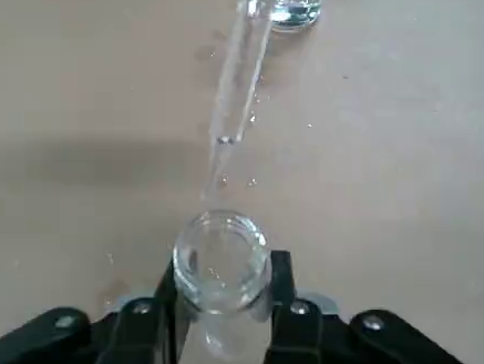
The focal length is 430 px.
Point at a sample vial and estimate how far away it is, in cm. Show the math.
Position in the image: (220, 274)
Edge pixels: (175, 284), (268, 284)
Size in the image = 268 − 175 = 93 px
Actual size ≈ 2.8 cm
Depth = focal length × actual size / size in the image = 430 × 2.8 / 93 = 12.9 cm
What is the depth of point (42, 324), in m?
0.10
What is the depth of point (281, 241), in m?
0.28
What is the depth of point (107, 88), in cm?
35.9
